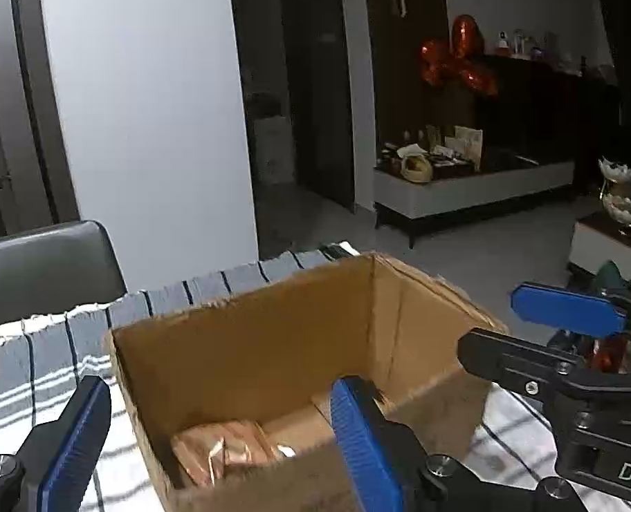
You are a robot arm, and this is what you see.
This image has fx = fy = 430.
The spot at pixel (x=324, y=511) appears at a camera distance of 0.220 m.
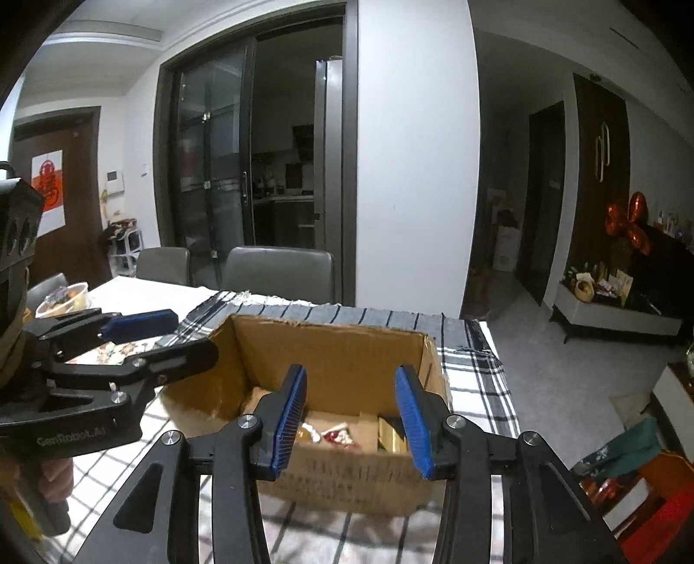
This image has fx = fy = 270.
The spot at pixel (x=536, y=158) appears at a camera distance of 2.225 m.
